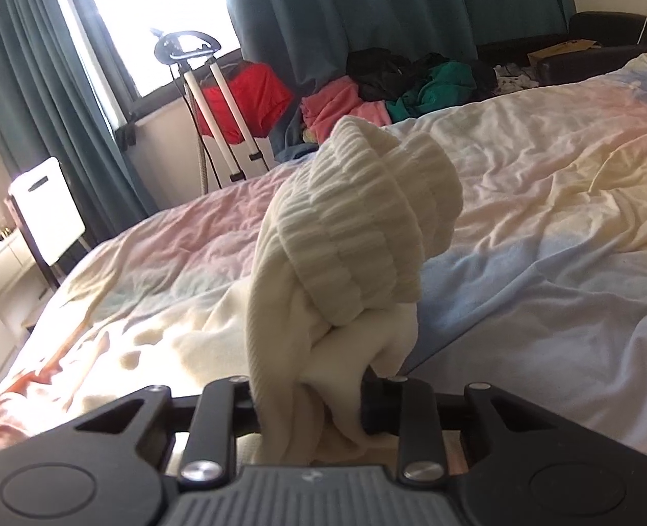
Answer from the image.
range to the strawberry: strawberry not found
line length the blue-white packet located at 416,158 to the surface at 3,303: not visible
